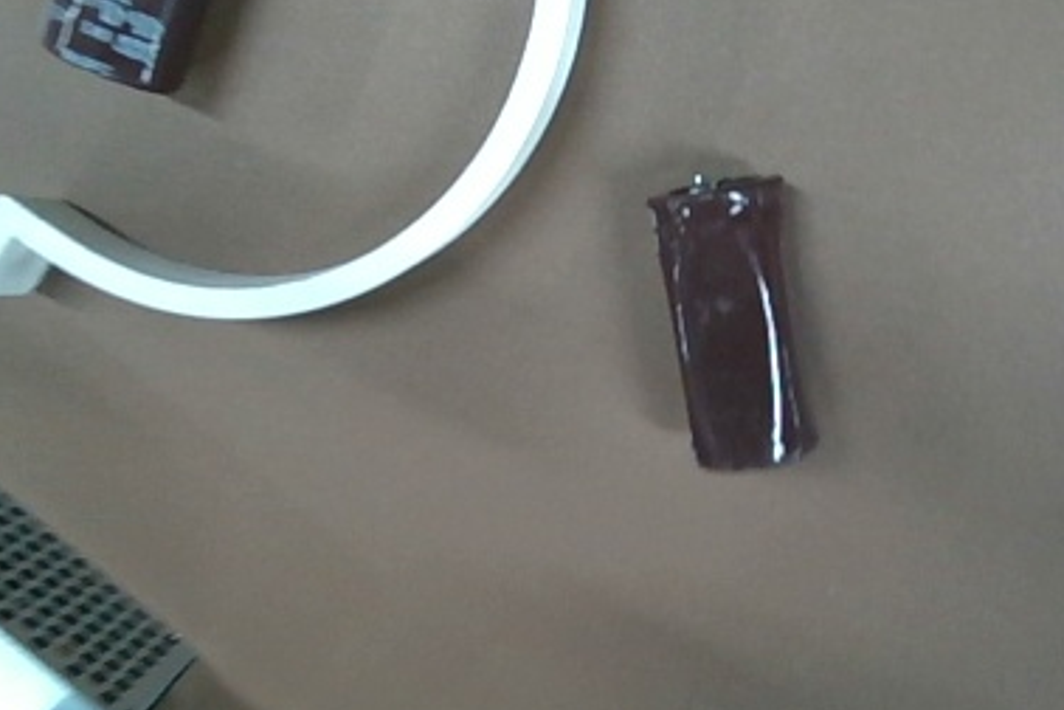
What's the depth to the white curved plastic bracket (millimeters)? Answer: about 245 millimeters
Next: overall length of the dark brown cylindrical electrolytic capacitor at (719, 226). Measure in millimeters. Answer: about 64 millimeters
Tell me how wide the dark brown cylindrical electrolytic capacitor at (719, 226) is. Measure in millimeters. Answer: about 25 millimeters
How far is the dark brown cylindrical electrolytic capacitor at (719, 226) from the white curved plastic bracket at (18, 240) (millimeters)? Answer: about 158 millimeters
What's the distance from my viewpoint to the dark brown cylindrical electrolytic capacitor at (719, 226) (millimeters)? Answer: about 234 millimeters
